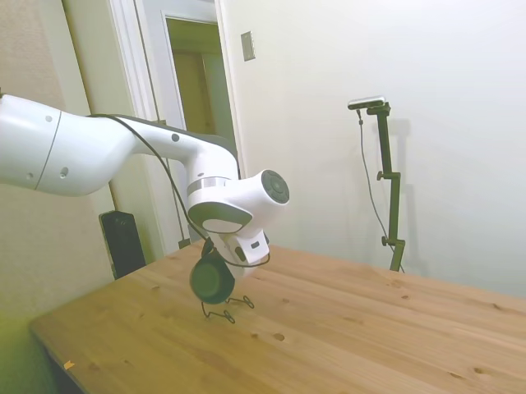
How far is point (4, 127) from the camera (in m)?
0.36
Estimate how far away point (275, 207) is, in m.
0.56
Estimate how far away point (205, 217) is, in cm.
53.4
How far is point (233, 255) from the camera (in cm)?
69.9
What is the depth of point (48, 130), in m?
0.38
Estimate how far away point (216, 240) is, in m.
0.73
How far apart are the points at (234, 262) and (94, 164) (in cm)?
37.4
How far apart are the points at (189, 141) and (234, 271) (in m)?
0.30
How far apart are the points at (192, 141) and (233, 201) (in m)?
0.13
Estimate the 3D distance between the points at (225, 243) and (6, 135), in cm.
43.6
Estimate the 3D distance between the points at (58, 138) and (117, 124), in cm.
9.4
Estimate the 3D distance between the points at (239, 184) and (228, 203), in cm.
3.9
